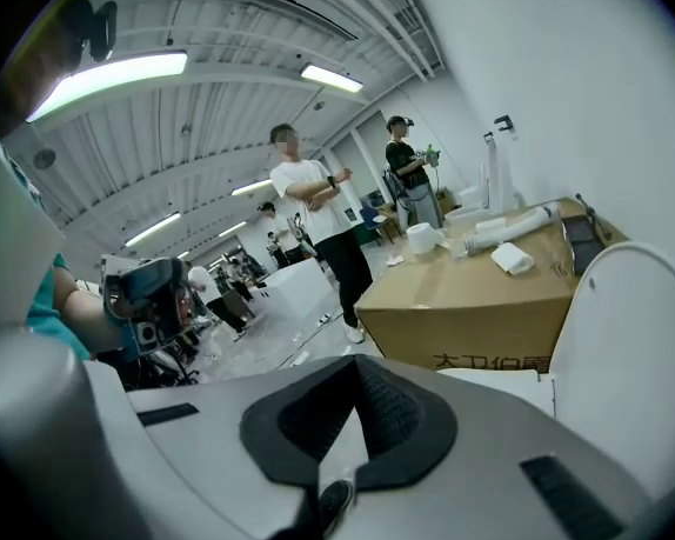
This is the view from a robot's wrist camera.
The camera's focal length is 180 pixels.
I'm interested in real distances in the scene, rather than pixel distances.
(1) distance from the spot at (429, 111) to the spot at (227, 155)? Roughly is fine. Reply in plain English.
Solution: Roughly 3.8 metres.
(2) The spot at (333, 138) and the spot at (293, 319): which is further from the camera? Reply in plain English.
Solution: I'd go with the spot at (333, 138).
(3) What's the camera's distance to the spot at (264, 179)? Roughly is fine. Reply in plain English.
Solution: Roughly 4.2 metres.
(4) Estimate, in the real 3D scene, the distance from the spot at (401, 204) to the spot at (264, 179). Roughly is fine. Reply in plain English.
Solution: I'd say 3.9 metres.
(5) Looking at this photo, is the spot at (401, 204) or the spot at (429, 111) farther from where the picture was taken? Reply in plain English.
Solution: The spot at (429, 111) is more distant.
